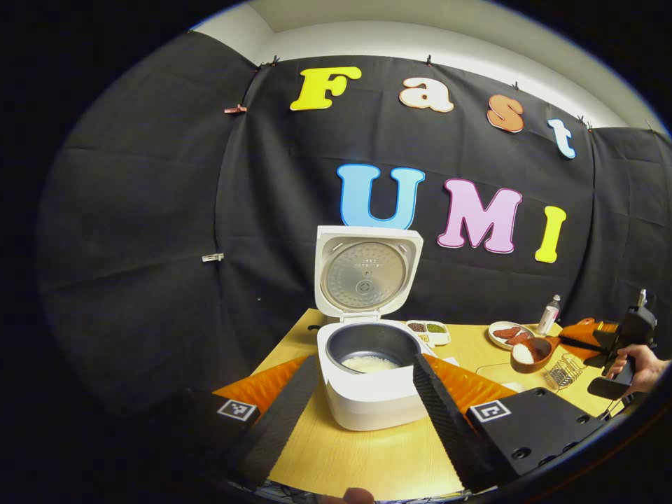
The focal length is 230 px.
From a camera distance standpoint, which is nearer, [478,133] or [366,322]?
[366,322]

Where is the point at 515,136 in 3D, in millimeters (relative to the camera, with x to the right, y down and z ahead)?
(738, -577, 596)

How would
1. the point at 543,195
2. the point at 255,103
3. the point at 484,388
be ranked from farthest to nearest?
the point at 255,103 → the point at 543,195 → the point at 484,388

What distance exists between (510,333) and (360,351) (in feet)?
1.91

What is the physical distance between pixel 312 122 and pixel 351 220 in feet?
1.63

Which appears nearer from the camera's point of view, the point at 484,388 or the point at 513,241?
the point at 484,388

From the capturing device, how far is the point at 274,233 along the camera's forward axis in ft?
2.86

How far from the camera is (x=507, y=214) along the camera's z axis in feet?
2.24

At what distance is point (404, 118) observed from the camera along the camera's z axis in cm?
70.5

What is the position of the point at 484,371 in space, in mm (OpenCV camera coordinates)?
(404, 386, 441)

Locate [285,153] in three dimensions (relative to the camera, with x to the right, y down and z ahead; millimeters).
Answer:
(-213, -449, 814)

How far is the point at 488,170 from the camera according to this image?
0.68 metres

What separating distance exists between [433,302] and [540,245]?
1.870 feet

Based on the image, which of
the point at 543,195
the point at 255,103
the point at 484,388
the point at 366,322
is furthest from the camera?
the point at 255,103

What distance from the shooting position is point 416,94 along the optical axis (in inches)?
26.23

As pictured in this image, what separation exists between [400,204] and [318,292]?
497 mm

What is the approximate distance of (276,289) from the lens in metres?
0.92

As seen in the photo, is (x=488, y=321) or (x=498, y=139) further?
(x=488, y=321)

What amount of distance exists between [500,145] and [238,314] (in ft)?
4.61

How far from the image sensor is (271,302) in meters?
0.93

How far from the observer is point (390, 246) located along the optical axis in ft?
1.55

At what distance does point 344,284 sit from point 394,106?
803mm

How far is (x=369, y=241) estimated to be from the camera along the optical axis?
463 millimetres
